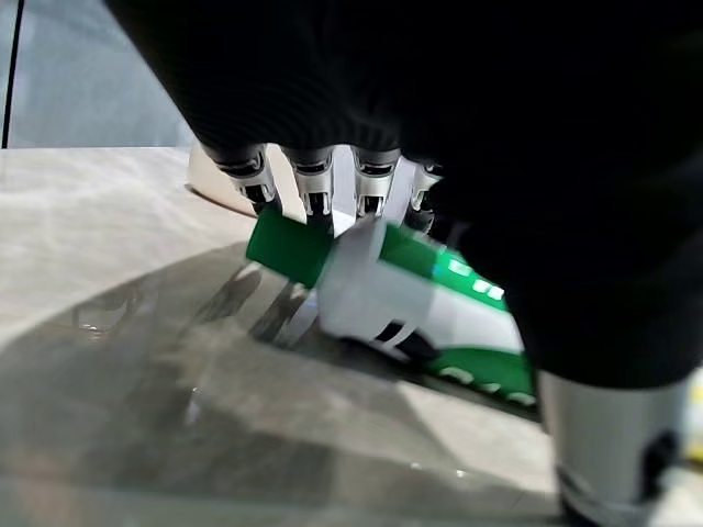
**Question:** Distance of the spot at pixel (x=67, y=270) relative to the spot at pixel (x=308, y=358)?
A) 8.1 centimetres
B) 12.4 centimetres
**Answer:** A) 8.1 centimetres

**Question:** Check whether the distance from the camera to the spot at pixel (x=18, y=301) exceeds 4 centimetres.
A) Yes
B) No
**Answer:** A) Yes

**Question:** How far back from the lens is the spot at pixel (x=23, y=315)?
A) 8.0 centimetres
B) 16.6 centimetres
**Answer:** A) 8.0 centimetres

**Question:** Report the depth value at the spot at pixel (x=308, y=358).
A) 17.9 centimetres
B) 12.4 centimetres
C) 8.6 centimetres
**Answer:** B) 12.4 centimetres

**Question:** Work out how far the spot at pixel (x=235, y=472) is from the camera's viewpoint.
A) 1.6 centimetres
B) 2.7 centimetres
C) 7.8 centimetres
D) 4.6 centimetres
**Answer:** C) 7.8 centimetres

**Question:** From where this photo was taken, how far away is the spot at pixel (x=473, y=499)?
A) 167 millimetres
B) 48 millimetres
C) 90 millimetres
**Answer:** C) 90 millimetres

